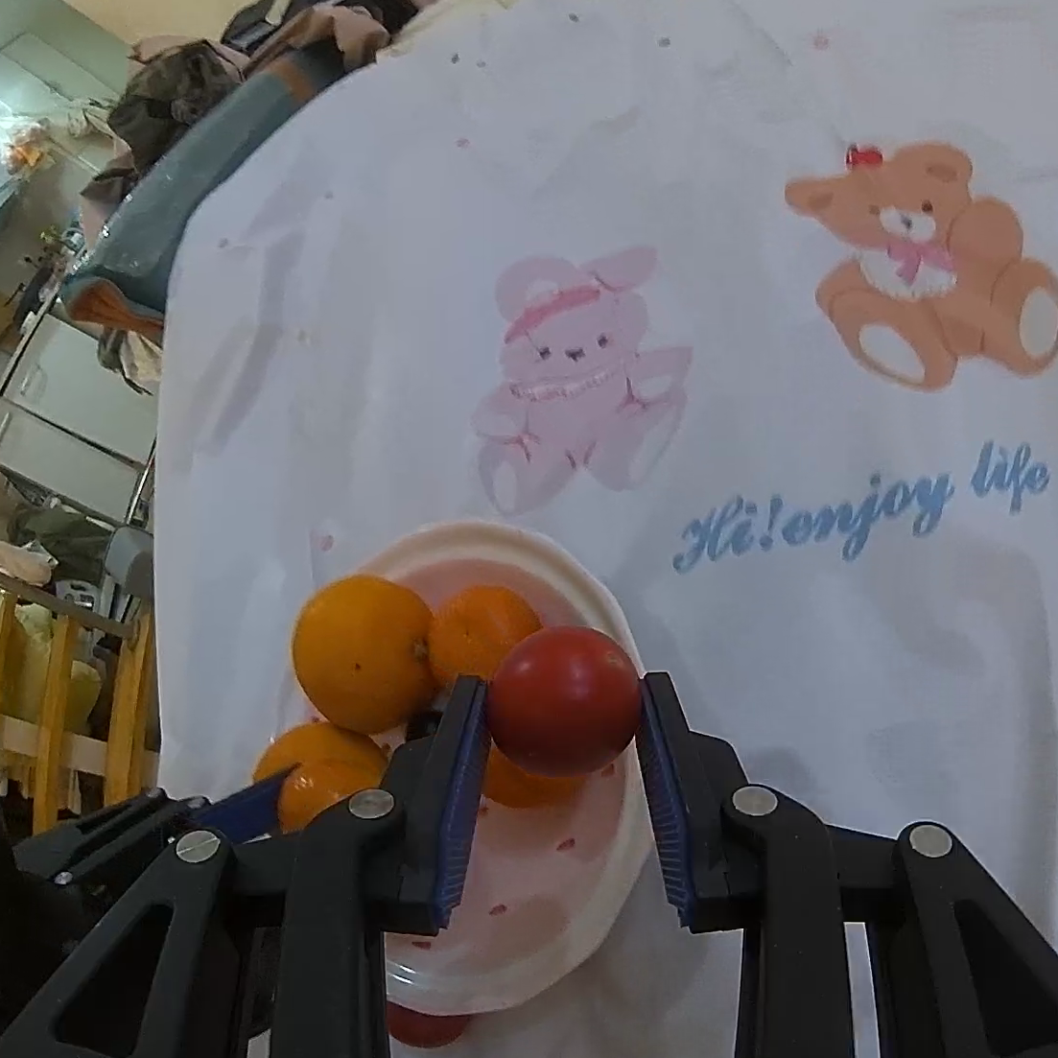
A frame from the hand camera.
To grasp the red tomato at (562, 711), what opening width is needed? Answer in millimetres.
About 29 millimetres across.
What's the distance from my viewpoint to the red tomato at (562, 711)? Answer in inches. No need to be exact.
4 inches.
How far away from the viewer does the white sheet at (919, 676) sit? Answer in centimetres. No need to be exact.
Somewhere near 14 centimetres.
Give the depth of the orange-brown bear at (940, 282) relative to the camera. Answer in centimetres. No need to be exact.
The depth is 17 centimetres.
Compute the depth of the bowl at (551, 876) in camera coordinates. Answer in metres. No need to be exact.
About 0.19 metres.
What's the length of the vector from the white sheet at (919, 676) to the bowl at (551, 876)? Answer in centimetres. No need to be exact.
About 14 centimetres apart.
